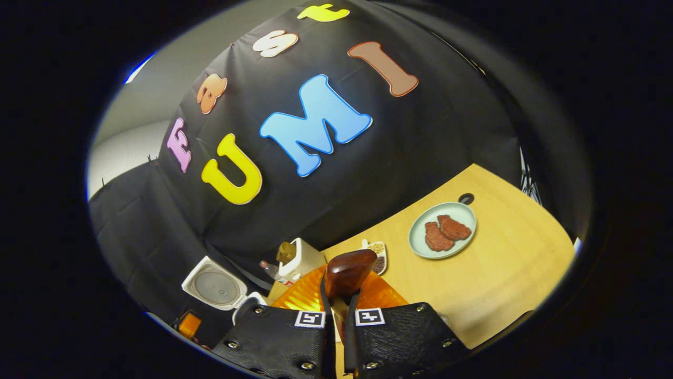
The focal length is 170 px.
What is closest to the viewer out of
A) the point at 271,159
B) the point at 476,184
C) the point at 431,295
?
the point at 431,295

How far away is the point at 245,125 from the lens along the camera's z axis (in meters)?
0.57

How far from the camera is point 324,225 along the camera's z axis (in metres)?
0.75

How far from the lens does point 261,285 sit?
0.97 meters

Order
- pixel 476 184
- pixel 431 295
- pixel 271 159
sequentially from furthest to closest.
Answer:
pixel 271 159
pixel 476 184
pixel 431 295

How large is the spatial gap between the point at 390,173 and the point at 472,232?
15.45 inches

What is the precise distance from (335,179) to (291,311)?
0.60 metres

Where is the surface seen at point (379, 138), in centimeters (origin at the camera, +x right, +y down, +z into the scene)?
(15.1, -22.3, 56.1)

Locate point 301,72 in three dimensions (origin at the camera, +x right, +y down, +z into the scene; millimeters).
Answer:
(-131, -505, 456)

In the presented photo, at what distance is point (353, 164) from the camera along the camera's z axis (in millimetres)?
611

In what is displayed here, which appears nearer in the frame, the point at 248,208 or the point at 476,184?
the point at 476,184

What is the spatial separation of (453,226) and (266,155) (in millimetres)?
713

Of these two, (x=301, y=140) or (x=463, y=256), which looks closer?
(x=463, y=256)

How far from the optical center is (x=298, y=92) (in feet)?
1.64

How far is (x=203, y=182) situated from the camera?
656 millimetres

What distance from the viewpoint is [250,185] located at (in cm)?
68.3

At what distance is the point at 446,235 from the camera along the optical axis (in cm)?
38.1

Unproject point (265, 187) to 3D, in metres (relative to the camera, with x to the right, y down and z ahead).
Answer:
(-0.309, -0.027, 0.683)

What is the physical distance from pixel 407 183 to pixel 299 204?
46.0 cm

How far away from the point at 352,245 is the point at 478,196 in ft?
1.83

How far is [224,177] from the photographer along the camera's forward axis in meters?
0.66

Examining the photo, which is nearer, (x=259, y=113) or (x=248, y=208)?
(x=259, y=113)

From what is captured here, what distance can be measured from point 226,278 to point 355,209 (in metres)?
0.65
